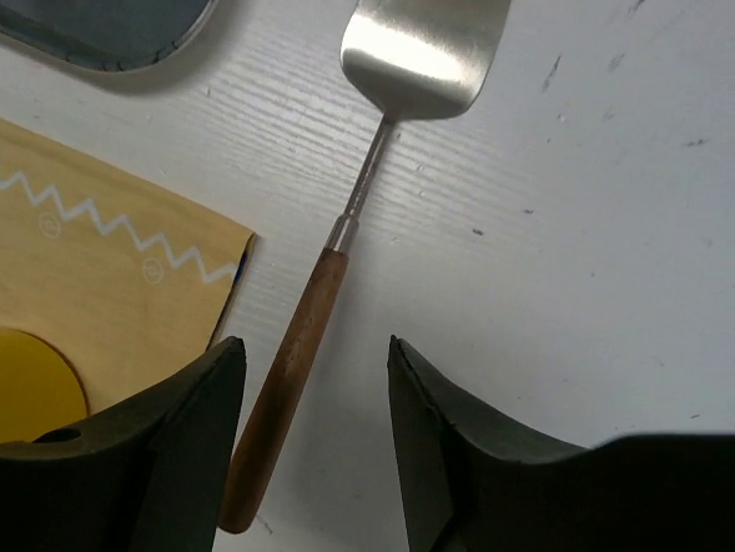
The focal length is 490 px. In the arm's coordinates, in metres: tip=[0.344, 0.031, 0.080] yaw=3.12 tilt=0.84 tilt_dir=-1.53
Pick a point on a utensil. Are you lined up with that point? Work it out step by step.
Utensil: pixel (419, 45)
Going straight down, the gripper lands at: (322, 340)
Gap right in the picture ≈ 0.036 m
Gap up in the picture ≈ 0.116 m
Picture right, in the arm's axes = (cos(yaw), sin(yaw)) = (cos(3.12), sin(3.12)) = (-1.000, 0.022)
Picture up, in the arm's axes = (-sin(yaw), cos(yaw)) = (-0.022, -1.000)
Move = gap right * picture right + gap up * picture up = 0.036 * (-1.000, 0.022) + 0.116 * (-0.022, -1.000) = (-0.039, -0.115) m
New position = tip + move = (0.344, 0.031) + (-0.039, -0.115) = (0.305, -0.084) m
Distance to move = sqrt((-0.039)^2 + (-0.115)^2) = 0.121 m
Lined up (within 0.02 m)? 0.121 >= 0.02, so no
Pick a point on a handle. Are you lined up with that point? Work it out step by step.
Handle: pixel (258, 447)
Going straight down, the gripper lands at: (322, 340)
Gap right in the picture ≈ -0.019 m
Gap up in the picture ≈ -0.033 m
Picture right, in the arm's axes = (cos(yaw), sin(yaw)) = (cos(3.12), sin(3.12)) = (-1.000, 0.022)
Picture up, in the arm's axes = (-sin(yaw), cos(yaw)) = (-0.022, -1.000)
Move = gap right * picture right + gap up * picture up = -0.019 * (-1.000, 0.022) + (-0.033) * (-0.022, -1.000) = (0.020, 0.033) m
New position = tip + move = (0.344, 0.031) + (0.020, 0.033) = (0.364, 0.064) m
Distance to move = sqrt(0.020^2 + 0.033^2) = 0.039 m
Lined up (within 0.02 m)? 0.039 >= 0.02, so no
